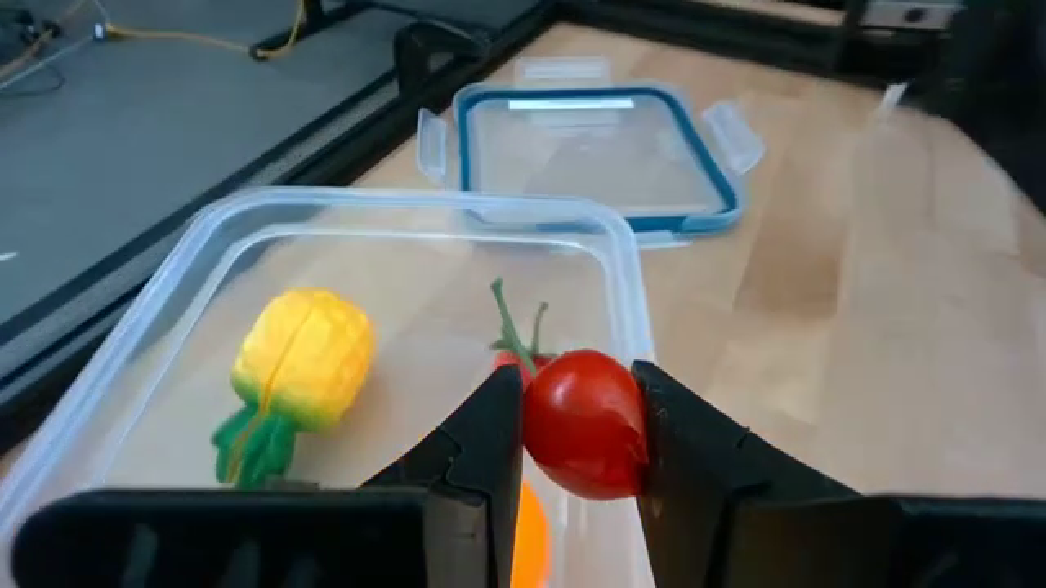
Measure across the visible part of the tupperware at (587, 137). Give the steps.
Real span ≈ 20.7 cm
Edges: (453, 105), (743, 175)
Span in pixels = √((743 - 453)² + (175 - 105)²) = 298 px
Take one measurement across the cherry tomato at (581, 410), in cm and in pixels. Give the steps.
Real span ≈ 2.6 cm
Edges: (576, 350), (590, 496)
Span in pixels = √((590 - 576)² + (496 - 350)²) = 147 px
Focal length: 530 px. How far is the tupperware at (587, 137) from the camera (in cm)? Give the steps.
Depth = focal length × real span / span in pixels = 530 × 20.7 / 298 = 36.8 cm
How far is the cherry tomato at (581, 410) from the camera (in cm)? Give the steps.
Depth = focal length × real span / span in pixels = 530 × 2.6 / 147 = 9.4 cm
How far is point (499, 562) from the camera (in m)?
0.074
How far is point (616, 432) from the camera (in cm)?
8.8
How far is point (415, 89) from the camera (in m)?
0.384
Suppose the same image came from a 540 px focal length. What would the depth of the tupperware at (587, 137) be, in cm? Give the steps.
Depth = focal length × real span / span in pixels = 540 × 20.7 / 298 = 37.5 cm
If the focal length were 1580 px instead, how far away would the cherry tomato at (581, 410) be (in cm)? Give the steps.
Depth = focal length × real span / span in pixels = 1580 × 2.6 / 147 = 27.9 cm
